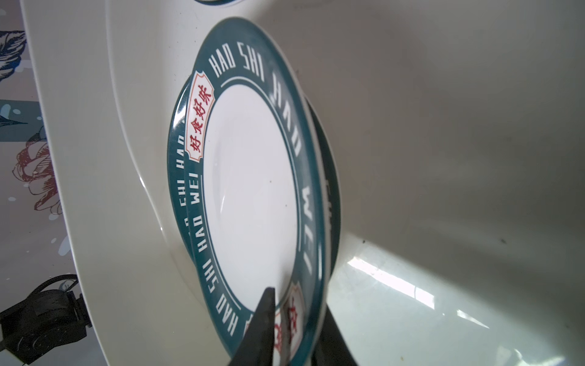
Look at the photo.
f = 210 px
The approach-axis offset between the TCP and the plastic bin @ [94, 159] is 10.5 centimeters.
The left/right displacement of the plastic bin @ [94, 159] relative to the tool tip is 16.7 centimeters to the left.
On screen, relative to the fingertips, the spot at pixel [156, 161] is higher.
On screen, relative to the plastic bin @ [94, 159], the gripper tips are lower.
